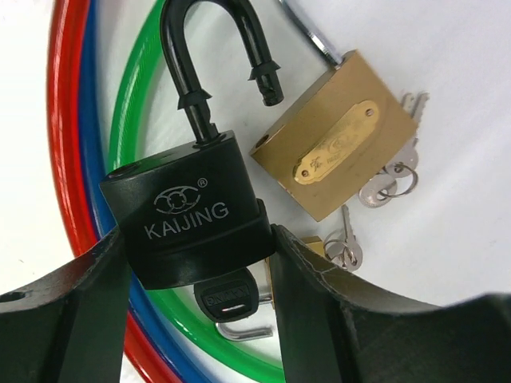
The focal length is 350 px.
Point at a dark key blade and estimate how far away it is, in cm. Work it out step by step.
Pixel: (226, 294)
Endpoints: (200, 307), (257, 288)
Apparent size = √((257 - 200)² + (307 - 288)²) = 60 px
Actual size ≈ 2.5 cm
Depth = focal length × actual size / apparent size = 350 × 2.5 / 60 = 14.6 cm
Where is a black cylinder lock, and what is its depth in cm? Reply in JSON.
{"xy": [190, 215], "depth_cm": 12.1}
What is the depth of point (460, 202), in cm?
19.3
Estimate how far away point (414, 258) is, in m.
0.201
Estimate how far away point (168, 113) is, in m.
0.165
